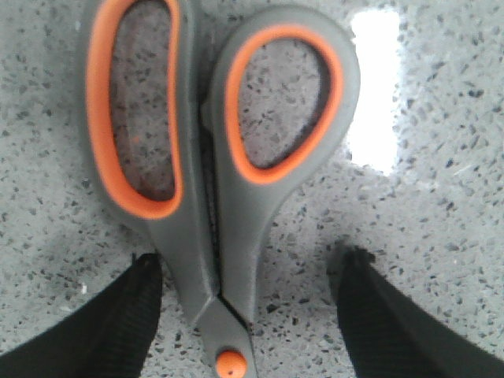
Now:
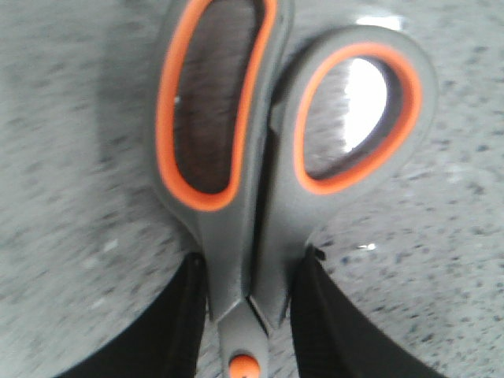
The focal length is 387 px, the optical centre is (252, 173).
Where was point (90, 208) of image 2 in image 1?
[62, 252]
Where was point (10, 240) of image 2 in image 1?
out of view
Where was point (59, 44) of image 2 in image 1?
[14, 93]
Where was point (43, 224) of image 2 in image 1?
[17, 272]
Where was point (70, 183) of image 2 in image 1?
[39, 229]
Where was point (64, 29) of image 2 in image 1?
[17, 78]
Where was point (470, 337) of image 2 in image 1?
hidden
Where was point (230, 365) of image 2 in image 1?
moved
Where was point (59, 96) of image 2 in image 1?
[19, 144]
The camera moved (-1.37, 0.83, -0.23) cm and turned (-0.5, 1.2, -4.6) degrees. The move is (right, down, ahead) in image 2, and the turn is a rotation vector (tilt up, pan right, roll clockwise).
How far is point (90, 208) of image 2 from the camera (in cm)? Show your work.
Same point in image 1: (62, 252)
Lens distortion: small
Corrected for the turn = (62, 252) rotated by (0.5, -1.2, 4.6) degrees = (46, 233)
Shift in x = 46 - 90 = -44 px
Pixels from centre = 46 - 252 = -206 px
Depth = (focal length * move right - pixels from centre * move ahead) / shift = (387 * (-1.37) - (-206) * (-0.23)) / (-44) = (-530.19 - 47.38) / (-44) = -577.57 / (-44) = 13.1 cm
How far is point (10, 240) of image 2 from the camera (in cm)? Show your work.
Same point in image 1: out of view, so can't triangulate
Estimated depth: about 13.9 cm
